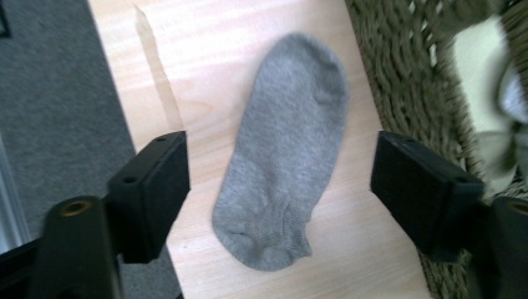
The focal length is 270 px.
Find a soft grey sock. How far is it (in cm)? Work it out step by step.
Position in the image: (294, 120)
Opposite edges: (252, 266), (313, 40)
Size in pixels = √((313 − 252)² + (266 − 40)²) = 234 px
Physical size ≈ 16.2 cm
Depth = focal length × physical size ÷ size in pixels = 270 × 16.2 ÷ 234 = 18.7 cm
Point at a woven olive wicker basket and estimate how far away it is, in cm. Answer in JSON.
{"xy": [407, 29], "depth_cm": 13.9}
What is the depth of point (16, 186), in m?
0.793
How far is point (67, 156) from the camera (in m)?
0.794
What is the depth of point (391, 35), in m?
0.153
